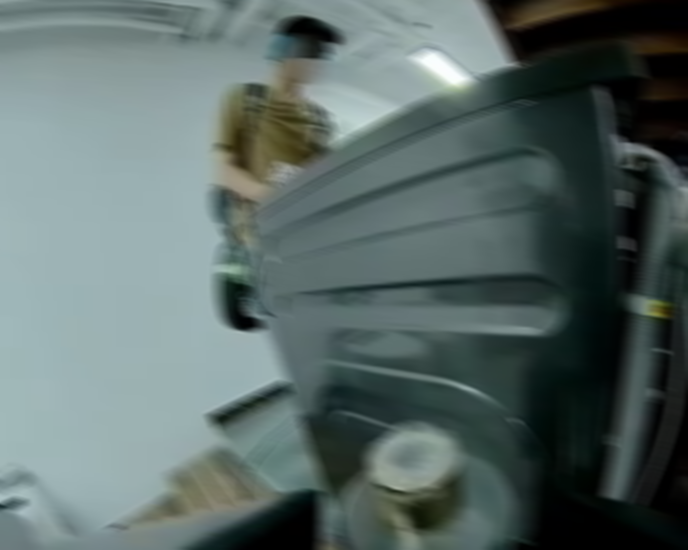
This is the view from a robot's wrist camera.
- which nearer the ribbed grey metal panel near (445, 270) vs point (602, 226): point (602, 226)
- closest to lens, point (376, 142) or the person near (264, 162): point (376, 142)
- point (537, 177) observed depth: 7 inches
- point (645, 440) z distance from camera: 6 inches
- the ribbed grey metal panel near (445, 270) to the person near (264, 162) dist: 37 inches
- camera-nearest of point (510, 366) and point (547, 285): point (547, 285)
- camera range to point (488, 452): 9 inches
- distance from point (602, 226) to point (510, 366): 5 inches
